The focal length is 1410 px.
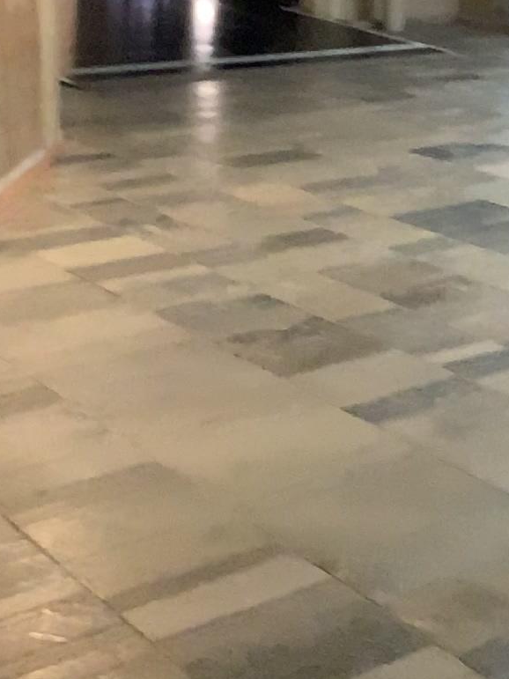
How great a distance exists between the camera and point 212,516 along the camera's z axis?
341 cm

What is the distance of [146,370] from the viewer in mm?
4332

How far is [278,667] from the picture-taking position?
280 centimetres

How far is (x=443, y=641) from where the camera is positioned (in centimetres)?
289

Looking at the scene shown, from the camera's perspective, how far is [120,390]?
13.7 feet

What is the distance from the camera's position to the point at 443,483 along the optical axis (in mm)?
3584
